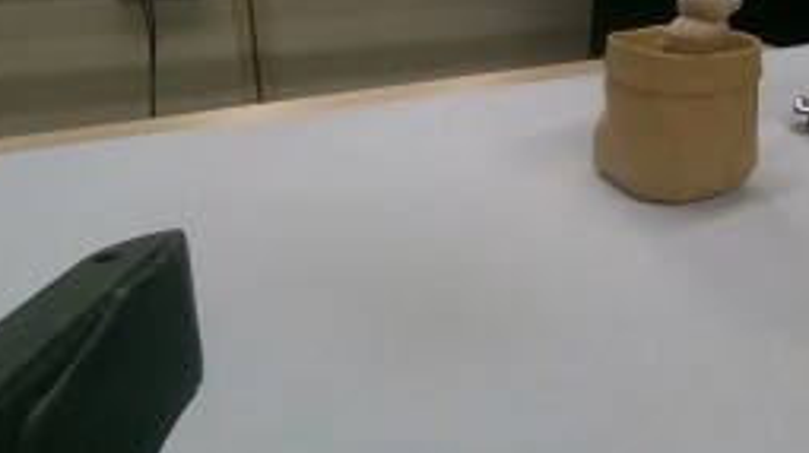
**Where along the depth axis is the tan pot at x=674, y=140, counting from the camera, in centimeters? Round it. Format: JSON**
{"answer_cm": 33}

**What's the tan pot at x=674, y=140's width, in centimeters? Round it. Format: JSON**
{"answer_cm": 8}

